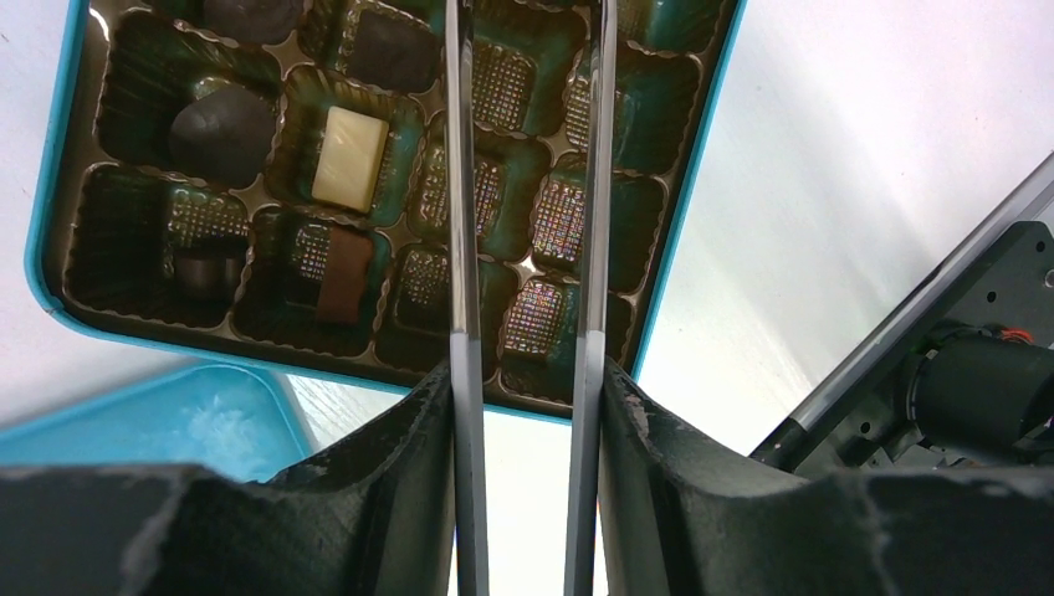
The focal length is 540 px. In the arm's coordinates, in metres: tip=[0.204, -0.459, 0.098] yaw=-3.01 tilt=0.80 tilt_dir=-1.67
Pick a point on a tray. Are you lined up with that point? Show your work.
Tray: pixel (122, 210)
Where the gripper would land if lowered straight down: (495, 333)
Error right in the picture: about -0.114 m
Error up in the picture: about 0.044 m
Picture right, in the arm's axes = (cos(yaw), sin(yaw)) = (cos(-3.01), sin(-3.01)) = (-0.991, -0.131)
Picture up, in the arm's axes = (-sin(yaw), cos(yaw)) = (0.131, -0.991)
Move = error right * picture right + error up * picture up = -0.114 * (-0.991, -0.131) + 0.044 * (0.131, -0.991) = (0.119, -0.029) m
Goal = tip + move = (0.204, -0.459) + (0.119, -0.029) = (0.323, -0.488) m
Distance to move = sqrt(0.119^2 + (-0.029)^2) = 0.122 m
Lined up (within 0.02 m)? 0.122 >= 0.02, so no
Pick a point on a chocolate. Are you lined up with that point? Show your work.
Chocolate: pixel (221, 133)
Where the gripper would land if lowered straight down: (495, 333)
Error right in the picture: about -0.089 m
Error up in the picture: about 0.069 m
Picture right, in the arm's axes = (cos(yaw), sin(yaw)) = (cos(-3.01), sin(-3.01)) = (-0.991, -0.131)
Picture up, in the arm's axes = (-sin(yaw), cos(yaw)) = (0.131, -0.991)
Move = error right * picture right + error up * picture up = -0.089 * (-0.991, -0.131) + 0.069 * (0.131, -0.991) = (0.097, -0.057) m
Goal = tip + move = (0.204, -0.459) + (0.097, -0.057) = (0.301, -0.516) m
Distance to move = sqrt(0.097^2 + (-0.057)^2) = 0.113 m
Lined up (within 0.02 m)? 0.113 >= 0.02, so no
